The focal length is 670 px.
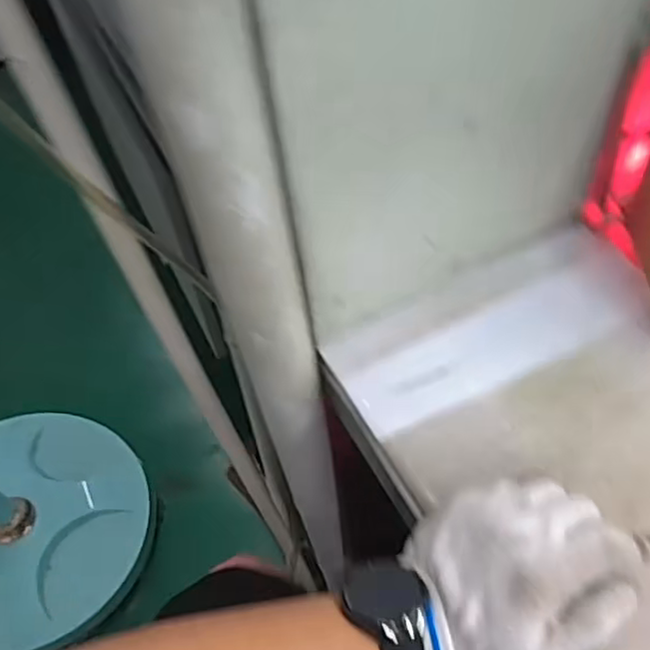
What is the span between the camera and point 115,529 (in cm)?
132.8

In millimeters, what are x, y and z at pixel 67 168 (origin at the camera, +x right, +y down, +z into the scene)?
(-145, -82, 427)

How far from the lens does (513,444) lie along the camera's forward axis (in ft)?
1.432

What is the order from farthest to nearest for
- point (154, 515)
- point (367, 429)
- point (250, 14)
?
point (154, 515) > point (367, 429) > point (250, 14)

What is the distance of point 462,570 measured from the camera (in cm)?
33.5

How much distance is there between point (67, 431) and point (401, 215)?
1046 millimetres

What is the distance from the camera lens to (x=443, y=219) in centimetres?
46.2

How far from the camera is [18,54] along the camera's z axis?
1.237 ft

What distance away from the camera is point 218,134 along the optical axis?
329mm

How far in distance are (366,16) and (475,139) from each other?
0.376 feet

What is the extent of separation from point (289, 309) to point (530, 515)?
0.194 meters

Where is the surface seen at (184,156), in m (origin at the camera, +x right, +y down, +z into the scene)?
(-0.063, -0.072, 0.342)

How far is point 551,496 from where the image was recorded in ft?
1.178

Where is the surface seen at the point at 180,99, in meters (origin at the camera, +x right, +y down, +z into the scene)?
(-0.059, -0.089, 0.317)

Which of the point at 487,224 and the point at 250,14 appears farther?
the point at 487,224

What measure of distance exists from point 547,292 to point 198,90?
290mm

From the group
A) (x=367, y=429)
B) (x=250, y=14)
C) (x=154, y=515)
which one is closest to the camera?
(x=250, y=14)

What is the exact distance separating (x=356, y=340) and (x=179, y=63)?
0.232 meters

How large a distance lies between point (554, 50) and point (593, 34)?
1.10 inches

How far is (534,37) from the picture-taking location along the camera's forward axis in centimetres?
40.6

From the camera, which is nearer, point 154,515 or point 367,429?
point 367,429

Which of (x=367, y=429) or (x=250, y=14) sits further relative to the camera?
(x=367, y=429)

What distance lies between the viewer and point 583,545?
0.322m
